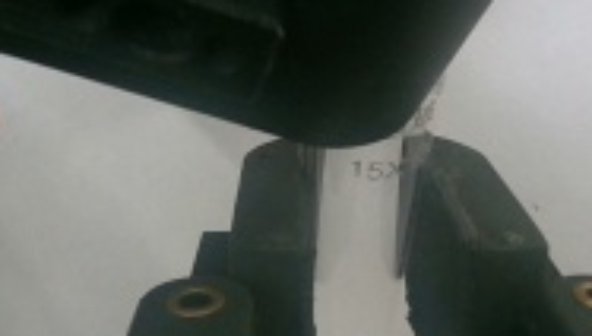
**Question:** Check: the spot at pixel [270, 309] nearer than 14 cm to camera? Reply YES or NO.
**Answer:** YES

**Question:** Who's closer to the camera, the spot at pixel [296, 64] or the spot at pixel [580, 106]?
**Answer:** spot at pixel [296, 64]

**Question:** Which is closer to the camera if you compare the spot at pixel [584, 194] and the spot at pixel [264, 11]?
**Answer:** spot at pixel [264, 11]

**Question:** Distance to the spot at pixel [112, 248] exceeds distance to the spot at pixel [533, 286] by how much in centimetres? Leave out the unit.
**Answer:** 10.9

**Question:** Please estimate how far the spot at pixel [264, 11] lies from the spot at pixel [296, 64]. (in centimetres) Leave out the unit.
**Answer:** 0.8

